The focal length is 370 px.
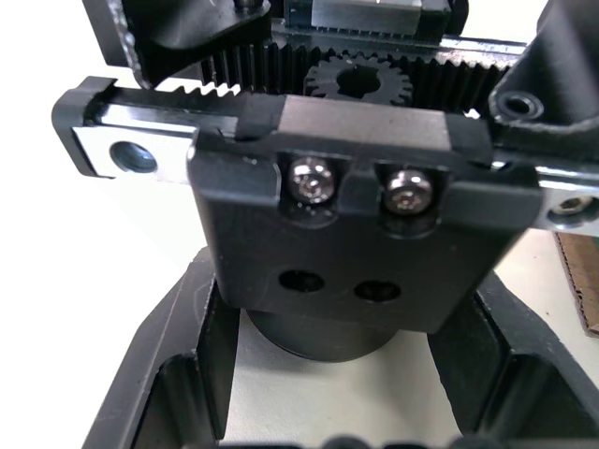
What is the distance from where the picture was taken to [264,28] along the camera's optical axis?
0.063m

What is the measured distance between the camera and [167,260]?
4.10 inches

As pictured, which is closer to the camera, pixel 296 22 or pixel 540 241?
pixel 296 22

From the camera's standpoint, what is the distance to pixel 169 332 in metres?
0.060

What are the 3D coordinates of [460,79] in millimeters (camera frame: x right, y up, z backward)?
(30, 26, -65)

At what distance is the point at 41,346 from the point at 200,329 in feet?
0.188

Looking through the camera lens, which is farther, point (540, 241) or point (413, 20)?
point (540, 241)

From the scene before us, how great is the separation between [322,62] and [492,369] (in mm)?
58

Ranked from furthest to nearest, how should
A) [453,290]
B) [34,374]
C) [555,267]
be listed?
1. [555,267]
2. [34,374]
3. [453,290]

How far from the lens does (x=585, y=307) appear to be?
4.03 inches

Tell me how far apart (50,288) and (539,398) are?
4.52 inches

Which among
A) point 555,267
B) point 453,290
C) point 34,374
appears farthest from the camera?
point 555,267

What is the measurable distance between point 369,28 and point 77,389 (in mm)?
101

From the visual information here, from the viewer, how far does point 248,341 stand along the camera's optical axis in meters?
0.093

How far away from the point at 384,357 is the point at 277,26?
0.080 metres

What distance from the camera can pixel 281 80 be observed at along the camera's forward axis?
0.067 meters

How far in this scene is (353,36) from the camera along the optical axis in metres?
0.067

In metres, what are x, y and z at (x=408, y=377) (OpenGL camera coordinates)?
(0.028, -0.038, -0.089)

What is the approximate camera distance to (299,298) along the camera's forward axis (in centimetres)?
6.0

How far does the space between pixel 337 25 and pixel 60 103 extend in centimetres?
4.9

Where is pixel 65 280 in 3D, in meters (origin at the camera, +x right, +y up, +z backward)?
(-0.063, -0.015, -0.100)

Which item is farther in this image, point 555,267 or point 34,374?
point 555,267

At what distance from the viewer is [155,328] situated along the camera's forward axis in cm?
6.2
